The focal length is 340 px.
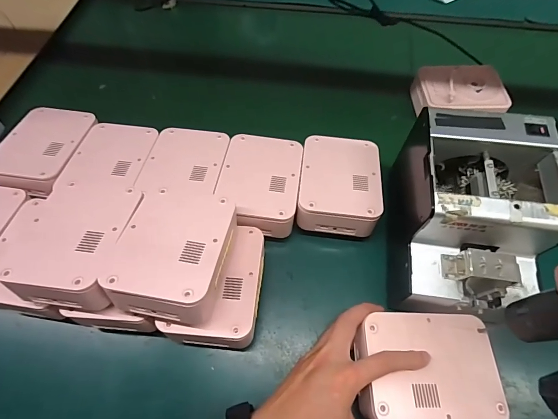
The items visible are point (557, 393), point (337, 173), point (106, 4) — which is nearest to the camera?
point (557, 393)

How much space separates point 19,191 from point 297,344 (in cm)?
39.2

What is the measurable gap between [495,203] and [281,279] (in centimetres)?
23.9

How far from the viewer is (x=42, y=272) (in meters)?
0.304

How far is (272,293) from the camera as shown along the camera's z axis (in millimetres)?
408

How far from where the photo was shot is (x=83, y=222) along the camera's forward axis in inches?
13.27

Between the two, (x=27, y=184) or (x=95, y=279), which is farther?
(x=27, y=184)

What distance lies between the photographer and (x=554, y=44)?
0.671 metres

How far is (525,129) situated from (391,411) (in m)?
0.290

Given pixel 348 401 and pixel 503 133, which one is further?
pixel 503 133

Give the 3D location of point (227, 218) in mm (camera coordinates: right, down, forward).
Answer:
(-54, 9, 351)

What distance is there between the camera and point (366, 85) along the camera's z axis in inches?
24.73

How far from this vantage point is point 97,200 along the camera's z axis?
1.168 feet

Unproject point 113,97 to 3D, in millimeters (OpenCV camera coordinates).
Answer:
(-278, -187, 564)

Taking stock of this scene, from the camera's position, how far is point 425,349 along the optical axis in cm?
33.1

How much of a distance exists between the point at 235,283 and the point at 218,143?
0.194 m

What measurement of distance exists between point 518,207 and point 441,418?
0.197 metres

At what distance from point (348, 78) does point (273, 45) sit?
0.294 m

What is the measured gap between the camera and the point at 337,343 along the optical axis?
1.059 ft

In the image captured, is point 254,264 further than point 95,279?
Yes

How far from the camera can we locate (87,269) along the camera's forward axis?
0.305 m

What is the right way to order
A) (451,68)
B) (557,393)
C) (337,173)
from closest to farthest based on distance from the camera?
(557,393) < (337,173) < (451,68)

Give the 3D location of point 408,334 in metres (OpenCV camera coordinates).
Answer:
(0.127, 0.123, 0.335)
